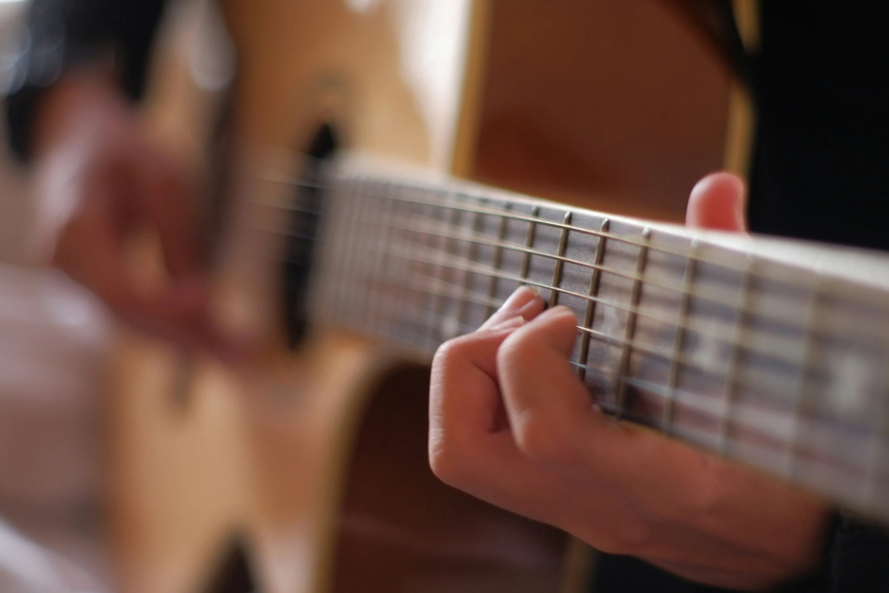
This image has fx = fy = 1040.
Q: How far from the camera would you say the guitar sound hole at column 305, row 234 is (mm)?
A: 454 millimetres.
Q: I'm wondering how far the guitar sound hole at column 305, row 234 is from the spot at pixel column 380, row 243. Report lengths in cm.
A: 8.6 centimetres.
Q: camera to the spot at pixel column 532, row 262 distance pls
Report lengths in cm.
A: 28.1 centimetres.
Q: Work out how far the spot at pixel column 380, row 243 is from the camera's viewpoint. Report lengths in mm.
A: 377 millimetres.
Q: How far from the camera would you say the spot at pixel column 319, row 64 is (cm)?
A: 48.5 centimetres.
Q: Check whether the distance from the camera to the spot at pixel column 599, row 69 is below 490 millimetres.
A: Yes.
